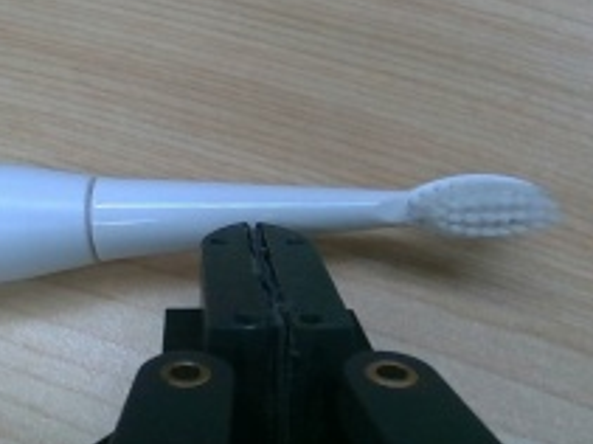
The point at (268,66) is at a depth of 0.146 m.
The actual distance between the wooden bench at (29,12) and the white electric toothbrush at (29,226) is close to 0.072 m.
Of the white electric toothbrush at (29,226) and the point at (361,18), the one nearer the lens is the white electric toothbrush at (29,226).
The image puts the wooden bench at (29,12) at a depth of 0.150 m.
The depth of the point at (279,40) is 0.150 m.
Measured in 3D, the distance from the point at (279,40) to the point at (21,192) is 0.073 m.
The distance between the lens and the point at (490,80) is 0.148 m.
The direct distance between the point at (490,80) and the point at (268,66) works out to 0.051 m.
